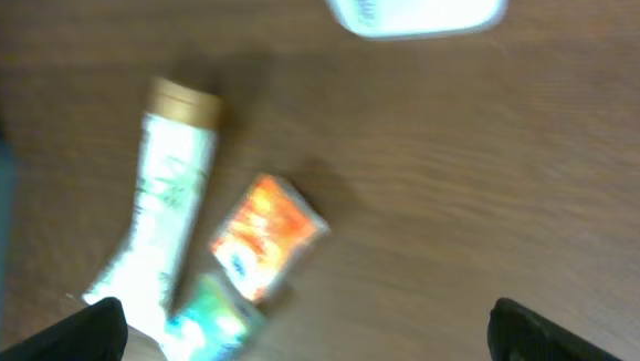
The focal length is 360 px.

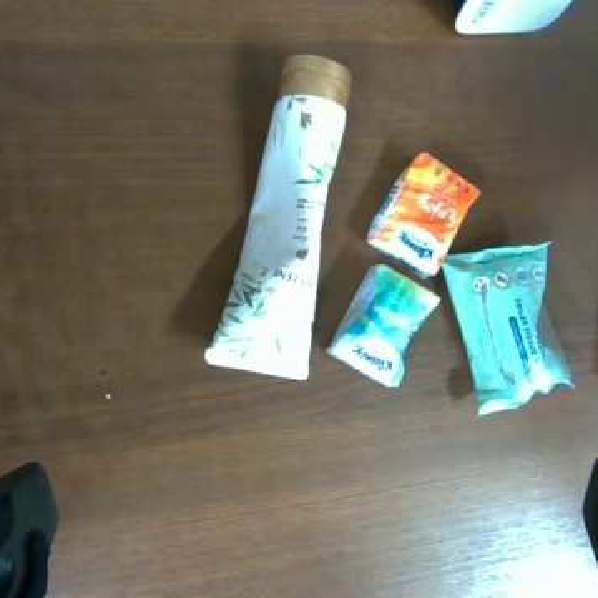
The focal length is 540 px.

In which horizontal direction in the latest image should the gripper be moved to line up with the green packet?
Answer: Right.
